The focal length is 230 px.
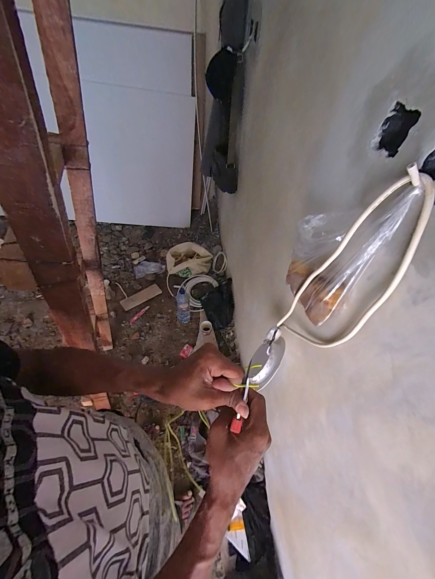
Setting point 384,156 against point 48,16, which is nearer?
point 384,156

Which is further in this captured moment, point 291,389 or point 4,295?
point 291,389

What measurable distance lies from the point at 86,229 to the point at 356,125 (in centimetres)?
74.9

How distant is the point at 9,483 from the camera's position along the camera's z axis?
0.610 ft

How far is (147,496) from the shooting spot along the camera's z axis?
0.377 meters

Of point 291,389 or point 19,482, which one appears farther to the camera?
point 291,389

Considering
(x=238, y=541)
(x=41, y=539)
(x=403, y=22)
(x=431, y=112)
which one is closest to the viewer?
(x=41, y=539)

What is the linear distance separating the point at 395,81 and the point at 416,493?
1.836 feet

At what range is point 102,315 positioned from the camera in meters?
1.145

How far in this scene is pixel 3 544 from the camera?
160 millimetres

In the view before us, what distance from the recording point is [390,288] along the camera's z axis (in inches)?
12.88

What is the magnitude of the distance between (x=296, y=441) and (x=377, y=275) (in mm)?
559

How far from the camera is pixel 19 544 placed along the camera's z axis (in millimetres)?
166

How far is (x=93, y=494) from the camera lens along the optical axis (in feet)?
0.882

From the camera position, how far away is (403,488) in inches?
13.02

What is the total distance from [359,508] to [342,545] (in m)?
0.136

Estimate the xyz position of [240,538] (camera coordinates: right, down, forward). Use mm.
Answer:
(92, 994, 930)

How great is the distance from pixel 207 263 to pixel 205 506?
160.2cm

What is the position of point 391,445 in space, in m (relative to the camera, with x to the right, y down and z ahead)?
(0.261, 0.235, 0.351)

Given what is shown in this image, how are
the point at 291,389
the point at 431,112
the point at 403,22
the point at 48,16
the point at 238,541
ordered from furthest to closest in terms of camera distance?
the point at 238,541
the point at 291,389
the point at 48,16
the point at 403,22
the point at 431,112

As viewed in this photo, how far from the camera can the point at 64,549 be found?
0.635 ft

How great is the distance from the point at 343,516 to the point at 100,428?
1.702 feet

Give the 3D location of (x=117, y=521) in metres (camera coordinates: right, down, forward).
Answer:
(-0.124, 0.289, 0.290)
